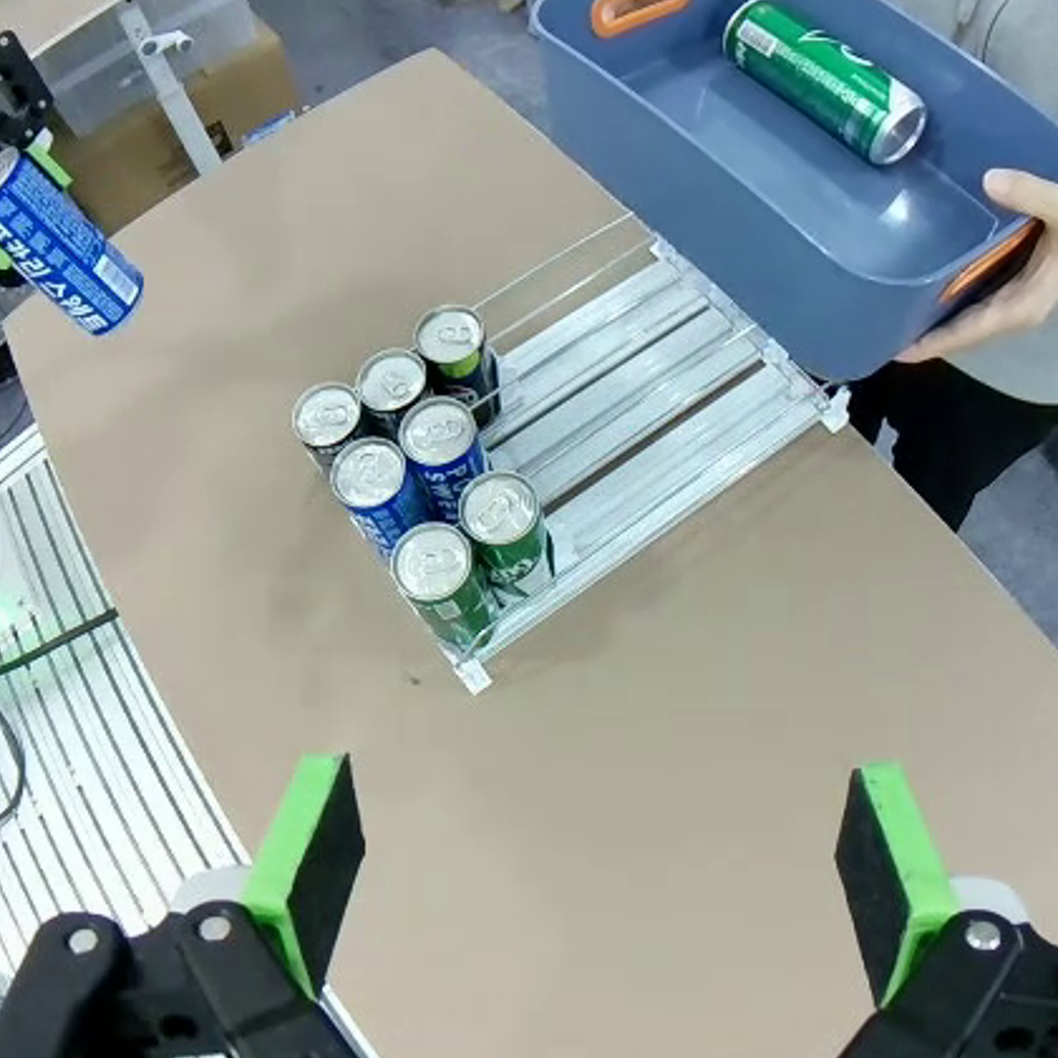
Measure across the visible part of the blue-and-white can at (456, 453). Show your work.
Real size ~ 4.7 cm
Edge pixels: (416, 473), (480, 443)
Size in pixels = sqrt((480 - 416)**2 + (473 - 443)**2) = 71 px
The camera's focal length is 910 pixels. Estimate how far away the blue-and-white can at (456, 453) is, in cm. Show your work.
Depth = focal length * real size / size in pixels = 910 * 4.7 / 71 = 60.2 cm
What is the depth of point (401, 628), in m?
0.692
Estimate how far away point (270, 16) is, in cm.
235.0
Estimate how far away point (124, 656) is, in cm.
83.3
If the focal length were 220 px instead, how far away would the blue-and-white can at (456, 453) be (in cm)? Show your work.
Depth = focal length * real size / size in pixels = 220 * 4.7 / 71 = 14.6 cm
